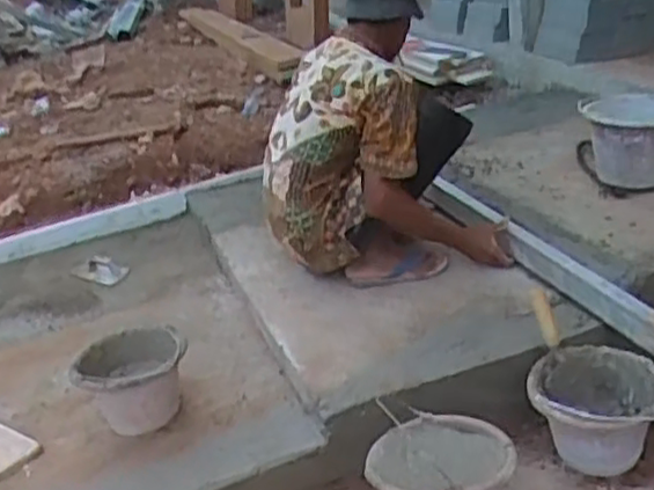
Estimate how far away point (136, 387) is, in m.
1.771
